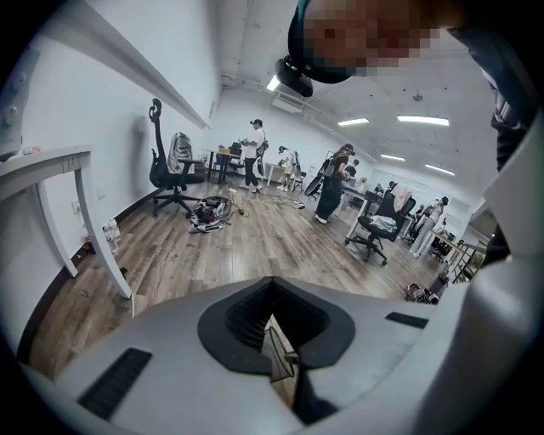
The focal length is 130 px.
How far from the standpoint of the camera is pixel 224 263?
35.79 inches

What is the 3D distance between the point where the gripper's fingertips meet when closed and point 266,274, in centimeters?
90.9

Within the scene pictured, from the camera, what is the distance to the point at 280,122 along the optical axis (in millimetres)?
4136

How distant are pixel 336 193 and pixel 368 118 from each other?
4132 millimetres

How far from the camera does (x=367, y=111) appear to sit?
3.002 metres

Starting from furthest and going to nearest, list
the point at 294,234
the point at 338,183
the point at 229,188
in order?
the point at 229,188
the point at 338,183
the point at 294,234

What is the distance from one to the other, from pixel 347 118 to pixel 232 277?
628.2cm

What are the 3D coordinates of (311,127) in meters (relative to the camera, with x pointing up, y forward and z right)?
(3.502, 4.415, 1.654)

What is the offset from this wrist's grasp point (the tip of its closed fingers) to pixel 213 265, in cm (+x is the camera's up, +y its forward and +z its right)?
(-32.8, 75.0, -42.5)

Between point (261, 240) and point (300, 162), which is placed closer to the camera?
point (261, 240)

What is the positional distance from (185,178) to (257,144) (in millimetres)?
1959

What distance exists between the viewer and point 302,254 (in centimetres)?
126.4

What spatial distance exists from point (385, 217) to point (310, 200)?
8.099 ft

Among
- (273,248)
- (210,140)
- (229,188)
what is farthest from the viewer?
(210,140)

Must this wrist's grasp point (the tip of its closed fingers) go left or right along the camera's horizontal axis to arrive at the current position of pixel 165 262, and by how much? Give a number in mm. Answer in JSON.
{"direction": "left", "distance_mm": 749}

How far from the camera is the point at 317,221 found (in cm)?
230.7

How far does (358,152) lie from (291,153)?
12.992 feet

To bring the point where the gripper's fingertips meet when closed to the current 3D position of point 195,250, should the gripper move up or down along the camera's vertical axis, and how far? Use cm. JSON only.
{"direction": "down", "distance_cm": 24.2}

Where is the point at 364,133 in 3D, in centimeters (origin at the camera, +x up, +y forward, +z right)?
(369.6, 450.5, 431.5)

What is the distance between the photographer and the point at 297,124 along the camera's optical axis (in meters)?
4.278

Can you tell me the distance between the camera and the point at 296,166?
3.864 meters

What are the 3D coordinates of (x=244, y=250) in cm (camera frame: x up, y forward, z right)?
(-32.6, 110.9, -23.3)

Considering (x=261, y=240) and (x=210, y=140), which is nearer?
(x=261, y=240)

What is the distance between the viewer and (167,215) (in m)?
1.214

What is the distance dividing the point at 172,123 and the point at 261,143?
177.7cm

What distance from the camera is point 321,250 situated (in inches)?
56.10

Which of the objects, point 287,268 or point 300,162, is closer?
point 287,268
